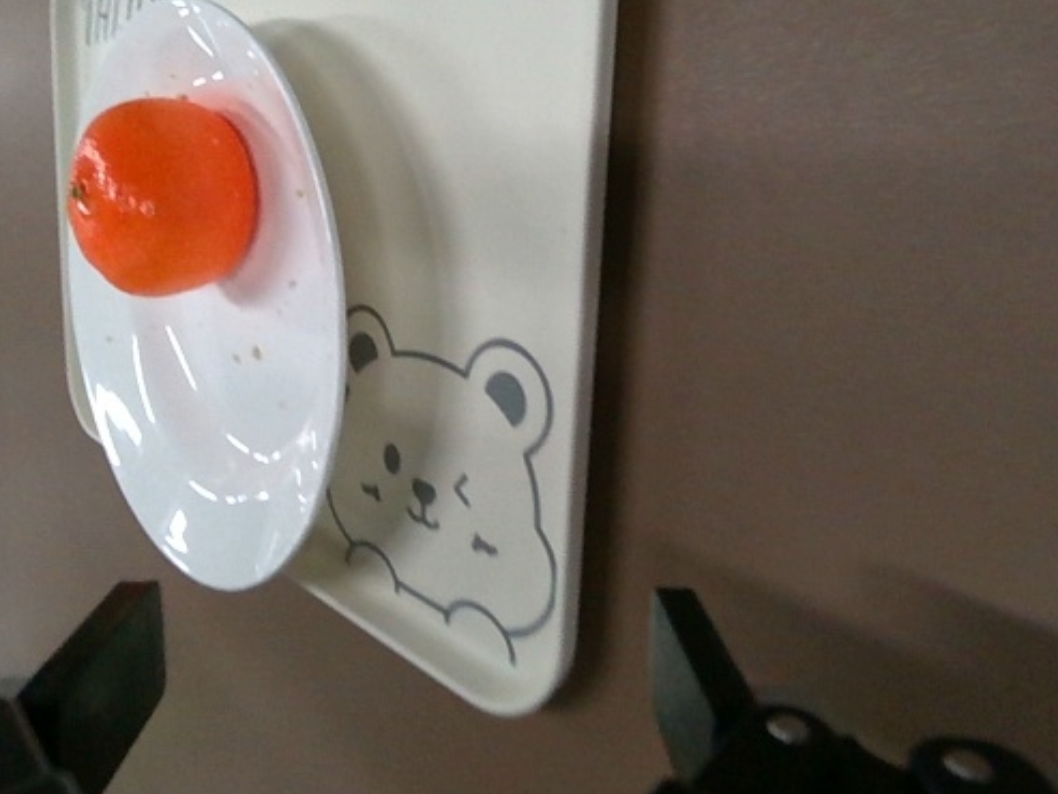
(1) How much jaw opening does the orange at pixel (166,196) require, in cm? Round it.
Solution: Around 7 centimeters, I'd say.
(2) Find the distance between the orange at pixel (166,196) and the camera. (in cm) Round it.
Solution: Around 29 centimeters.
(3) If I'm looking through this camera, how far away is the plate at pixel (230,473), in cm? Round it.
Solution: Depth: 36 centimeters.
